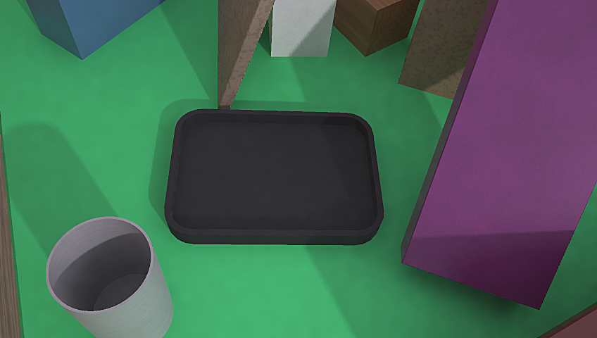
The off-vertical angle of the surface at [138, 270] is 2°.
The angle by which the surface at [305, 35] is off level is 90°.
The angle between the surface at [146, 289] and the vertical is 0°.
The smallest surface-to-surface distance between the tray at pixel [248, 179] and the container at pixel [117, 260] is 1.0 inches.
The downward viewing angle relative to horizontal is 57°.
